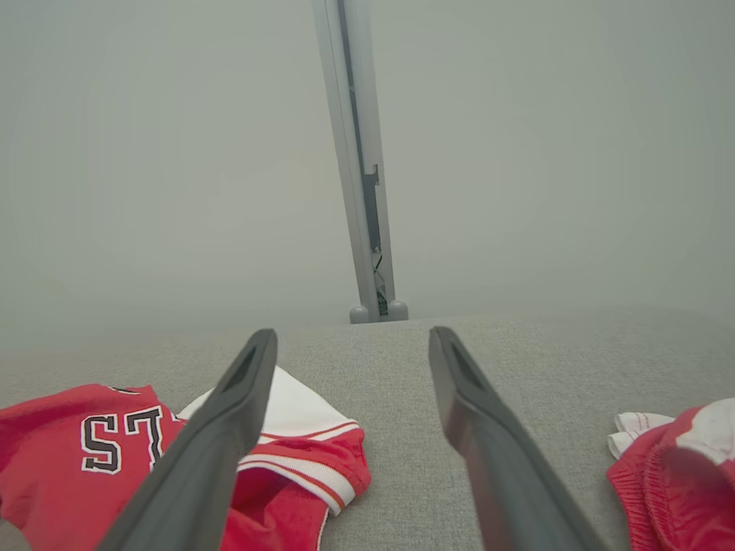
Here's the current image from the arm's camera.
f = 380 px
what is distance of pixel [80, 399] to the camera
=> Pixel [80, 399] sits about 25.4 centimetres away.
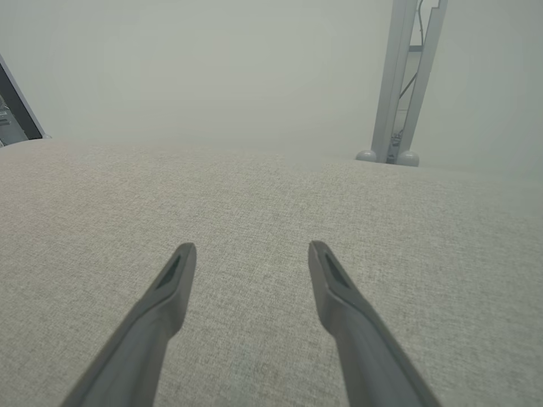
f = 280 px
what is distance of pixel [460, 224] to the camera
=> Pixel [460, 224] sits about 20.4 centimetres away.
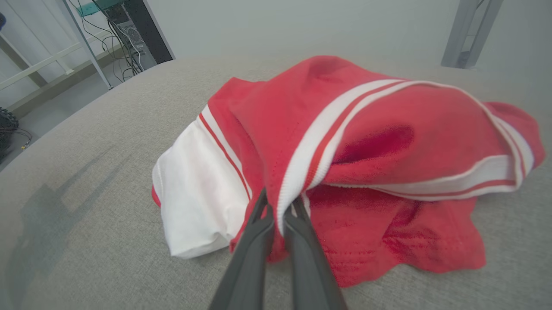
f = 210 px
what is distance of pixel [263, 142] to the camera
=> Pixel [263, 142] sits about 10.4 centimetres away.
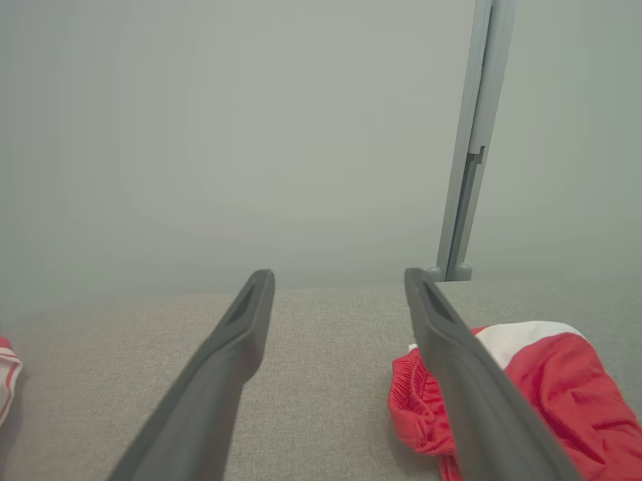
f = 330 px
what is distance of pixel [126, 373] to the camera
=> Pixel [126, 373] sits about 28.6 centimetres away.
